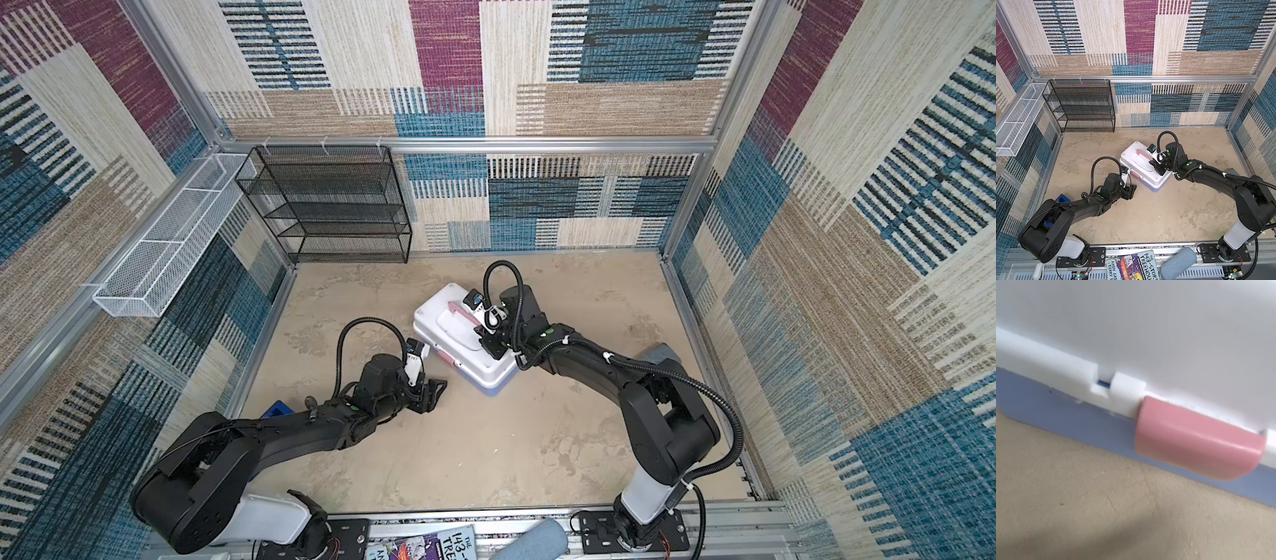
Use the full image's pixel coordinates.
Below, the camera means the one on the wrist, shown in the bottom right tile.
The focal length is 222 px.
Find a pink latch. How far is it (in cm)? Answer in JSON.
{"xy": [1198, 443], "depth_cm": 8.0}
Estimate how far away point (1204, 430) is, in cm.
8.0
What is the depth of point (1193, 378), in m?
0.077
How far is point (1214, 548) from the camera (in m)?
0.148
